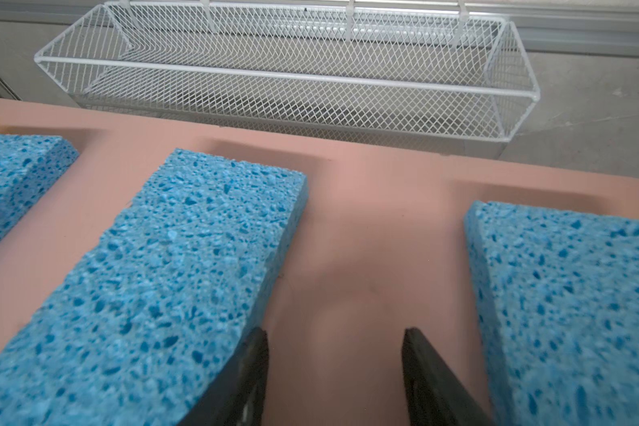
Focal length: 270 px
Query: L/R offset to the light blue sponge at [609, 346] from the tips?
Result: Right: 9.0 centimetres
